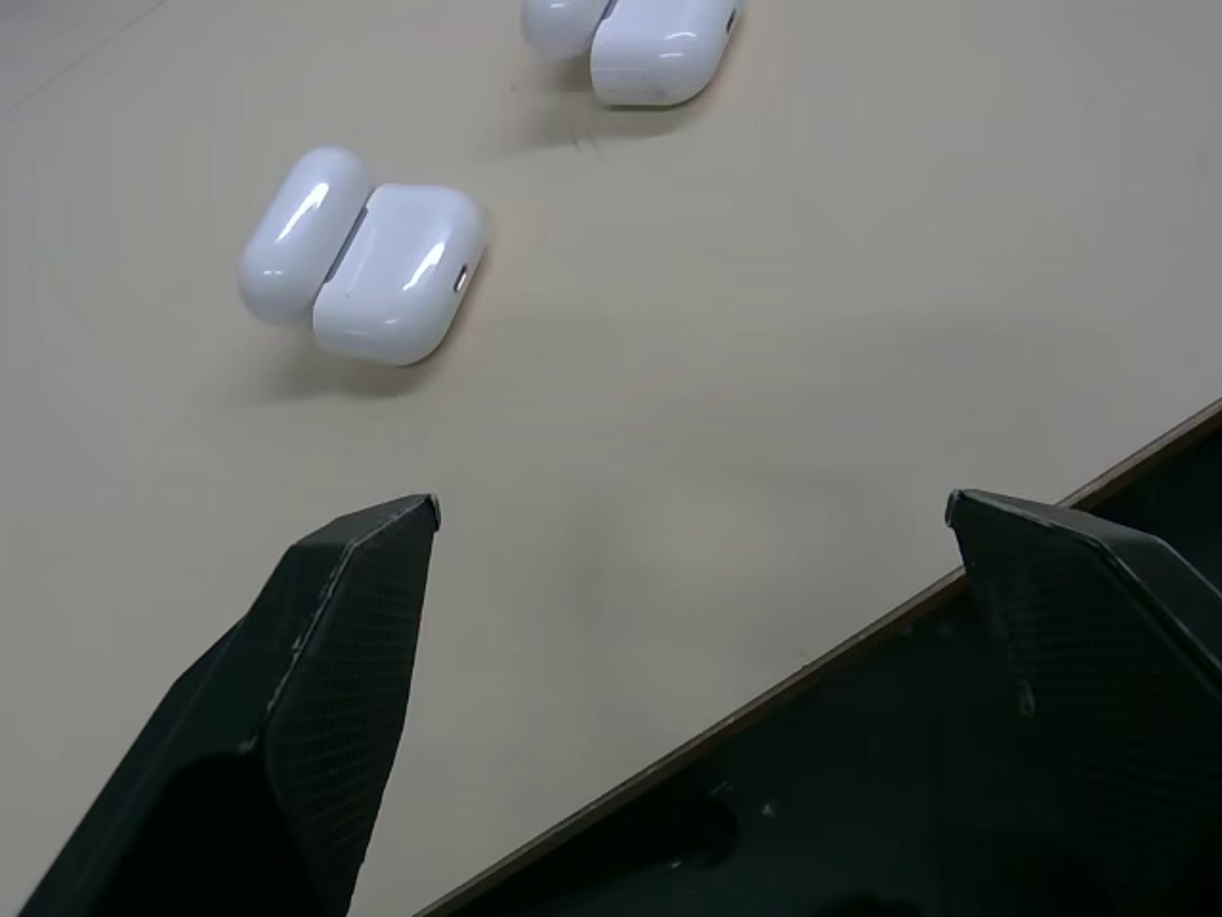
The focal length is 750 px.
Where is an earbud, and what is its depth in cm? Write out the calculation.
Position in the image: (379, 262)
Opposite edges: (266, 212), (458, 301)
Size in the image = sqrt((458 - 266)**2 + (301 - 212)**2) = 212 px
True size ~ 5.1 cm
Distance = focal length * true size / size in the image = 750 * 5.1 / 212 = 18.0 cm
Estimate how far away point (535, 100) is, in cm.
22.2
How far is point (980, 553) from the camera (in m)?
0.093
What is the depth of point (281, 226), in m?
0.180
